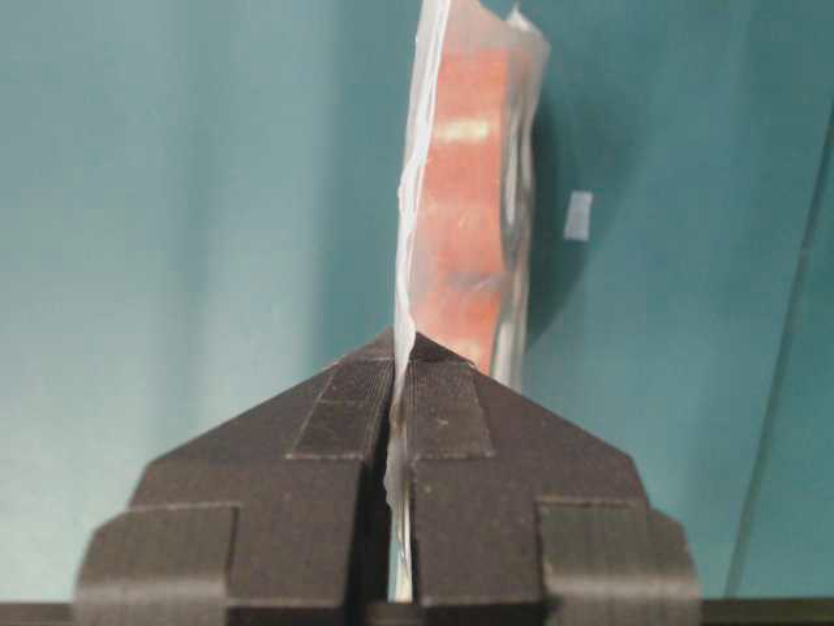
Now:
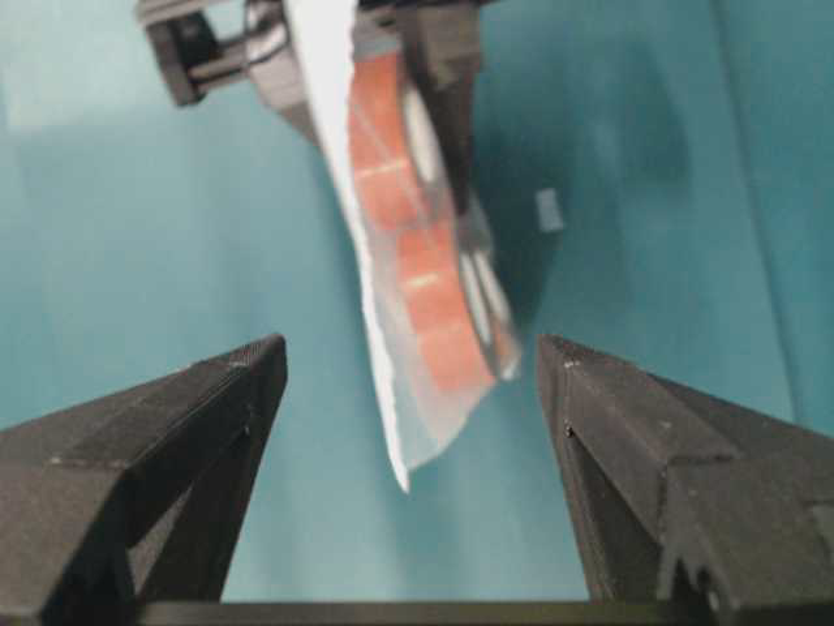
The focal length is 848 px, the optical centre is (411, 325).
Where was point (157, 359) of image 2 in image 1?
[82, 240]
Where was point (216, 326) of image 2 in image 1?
[163, 226]
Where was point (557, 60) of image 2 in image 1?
[655, 55]
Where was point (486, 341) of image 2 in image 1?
moved
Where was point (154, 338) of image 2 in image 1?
[84, 215]
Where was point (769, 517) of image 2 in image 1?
on the gripper
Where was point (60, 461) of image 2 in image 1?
on the gripper
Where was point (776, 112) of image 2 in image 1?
out of view
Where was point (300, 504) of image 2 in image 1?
hidden
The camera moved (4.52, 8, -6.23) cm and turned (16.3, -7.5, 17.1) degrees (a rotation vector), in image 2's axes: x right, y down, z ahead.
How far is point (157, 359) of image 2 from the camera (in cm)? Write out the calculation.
In image 1: (82, 240)
Lens distortion: small
With the camera's turn undone = (82, 240) rotated by (-16.3, 7.5, -17.1) degrees = (222, 562)
Disparity in y = 562 - 359 = 203 px
Pixels from centre = 562 - 325 = 237 px
Depth = (focal length * move down - pixels from centre * move ahead) / disparity = (848 * 8 - 237 * (-6.23)) / 203 = (6784 - (-1476.51)) / 203 = 8260.51 / 203 = 40.7 cm
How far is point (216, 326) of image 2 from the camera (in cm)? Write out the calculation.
In image 1: (163, 226)
Lens distortion: small
With the camera's turn undone = (163, 226) rotated by (-16.3, 7.5, -17.1) degrees = (293, 526)
Disparity in y = 526 - 326 = 200 px
Pixels from centre = 526 - 325 = 201 px
Depth = (focal length * move down - pixels from centre * move ahead) / disparity = (848 * 8 - 201 * (-6.23)) / 200 = (6784 - (-1252.23)) / 200 = 8036.23 / 200 = 40.2 cm
